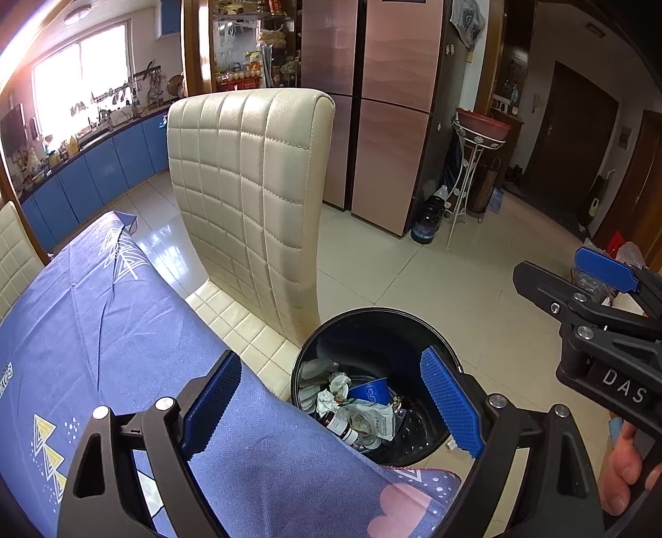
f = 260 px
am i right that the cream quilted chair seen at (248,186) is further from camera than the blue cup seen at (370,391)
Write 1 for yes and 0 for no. 0
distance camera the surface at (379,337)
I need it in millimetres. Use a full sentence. In camera coordinates, the surface at (379,337) has a depth of 394 millimetres.
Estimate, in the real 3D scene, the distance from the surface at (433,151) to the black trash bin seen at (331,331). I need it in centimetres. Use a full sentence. In the real scene, the surface at (433,151) and the black trash bin seen at (331,331) are separated by 130.1 centimetres, point to point.
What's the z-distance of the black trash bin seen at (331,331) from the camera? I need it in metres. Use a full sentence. In camera coordinates, the black trash bin seen at (331,331) has a depth of 0.349 metres.
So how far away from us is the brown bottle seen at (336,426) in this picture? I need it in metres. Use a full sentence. Relative to the camera, the brown bottle seen at (336,426) sits at a depth of 0.380 metres.
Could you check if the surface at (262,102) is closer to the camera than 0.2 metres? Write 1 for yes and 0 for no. 0
